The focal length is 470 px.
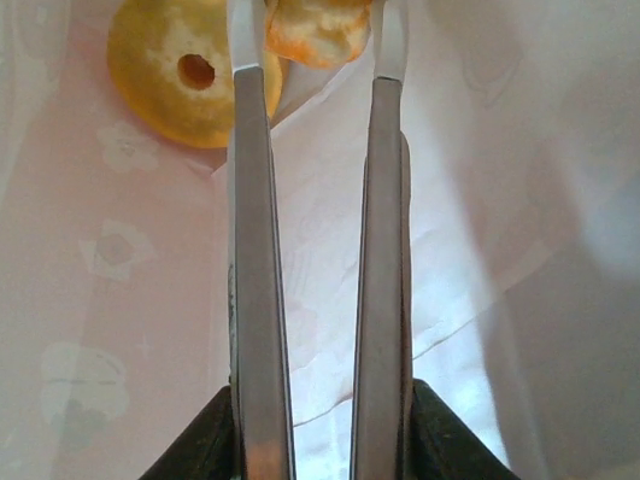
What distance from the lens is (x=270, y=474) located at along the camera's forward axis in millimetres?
75

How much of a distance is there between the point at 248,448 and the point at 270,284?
2.8 cm

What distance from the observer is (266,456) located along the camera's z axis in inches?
2.97

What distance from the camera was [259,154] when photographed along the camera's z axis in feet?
0.328

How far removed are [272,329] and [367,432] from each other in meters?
0.024

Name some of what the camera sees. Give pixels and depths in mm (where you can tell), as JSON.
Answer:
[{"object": "pastry", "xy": [311, 24], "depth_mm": 147}, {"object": "round golden bun", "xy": [191, 65]}]

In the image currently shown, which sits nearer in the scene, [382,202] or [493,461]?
[493,461]

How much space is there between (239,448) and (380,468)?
23 mm

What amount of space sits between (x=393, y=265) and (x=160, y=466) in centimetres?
5.3

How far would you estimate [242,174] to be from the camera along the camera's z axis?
0.321 ft

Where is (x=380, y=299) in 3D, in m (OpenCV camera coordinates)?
(0.011, 0.011, 0.089)

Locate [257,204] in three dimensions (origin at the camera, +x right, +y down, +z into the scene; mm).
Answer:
(-13, -7, 94)

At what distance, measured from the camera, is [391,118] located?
0.352 ft

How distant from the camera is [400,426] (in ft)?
0.260

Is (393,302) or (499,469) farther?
(393,302)

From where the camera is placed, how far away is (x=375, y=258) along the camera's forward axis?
0.092 meters

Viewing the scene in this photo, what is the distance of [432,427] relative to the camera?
71mm
